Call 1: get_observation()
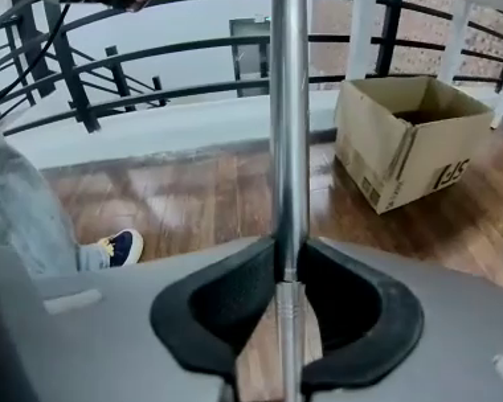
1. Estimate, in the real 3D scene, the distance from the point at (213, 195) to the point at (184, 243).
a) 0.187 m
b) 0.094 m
a
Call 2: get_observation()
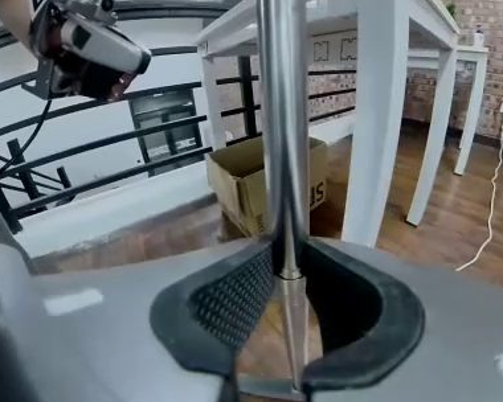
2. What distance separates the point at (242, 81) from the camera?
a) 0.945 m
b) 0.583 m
a
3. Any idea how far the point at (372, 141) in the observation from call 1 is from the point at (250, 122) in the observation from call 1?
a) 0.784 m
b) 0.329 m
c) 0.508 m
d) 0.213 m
c
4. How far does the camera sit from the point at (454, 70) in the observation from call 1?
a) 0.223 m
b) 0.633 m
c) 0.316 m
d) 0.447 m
d
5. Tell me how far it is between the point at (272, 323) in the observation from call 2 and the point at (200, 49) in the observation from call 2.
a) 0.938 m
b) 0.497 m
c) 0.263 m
a
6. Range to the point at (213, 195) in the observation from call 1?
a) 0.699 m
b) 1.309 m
a
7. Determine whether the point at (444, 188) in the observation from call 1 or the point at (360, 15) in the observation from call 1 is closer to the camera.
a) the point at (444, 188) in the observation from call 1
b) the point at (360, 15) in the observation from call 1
b
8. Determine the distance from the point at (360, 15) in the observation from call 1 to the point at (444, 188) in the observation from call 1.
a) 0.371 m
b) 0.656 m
b
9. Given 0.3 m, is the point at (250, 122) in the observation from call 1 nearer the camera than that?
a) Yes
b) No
b
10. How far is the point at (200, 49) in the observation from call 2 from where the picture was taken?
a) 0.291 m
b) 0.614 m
b
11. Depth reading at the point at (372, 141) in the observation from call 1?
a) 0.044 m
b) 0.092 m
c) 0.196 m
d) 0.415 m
d
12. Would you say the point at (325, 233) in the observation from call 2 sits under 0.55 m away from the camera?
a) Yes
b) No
b
